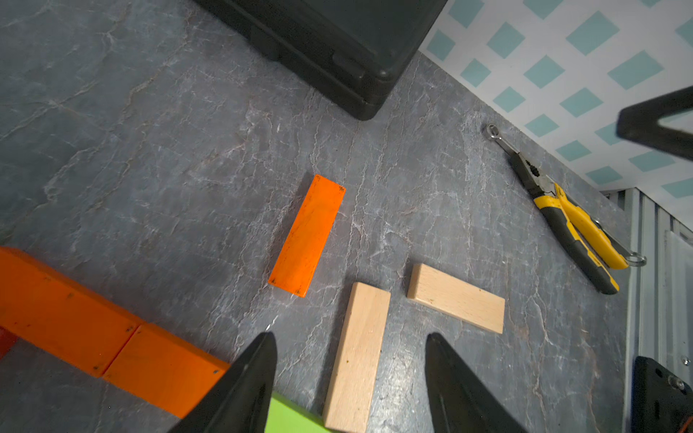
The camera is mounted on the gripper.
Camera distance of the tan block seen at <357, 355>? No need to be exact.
178 mm
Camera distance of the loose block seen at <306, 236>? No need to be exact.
188 mm
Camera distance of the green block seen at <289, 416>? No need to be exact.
156 mm
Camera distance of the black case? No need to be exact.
203 mm
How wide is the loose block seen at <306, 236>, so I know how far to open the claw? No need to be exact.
29 mm
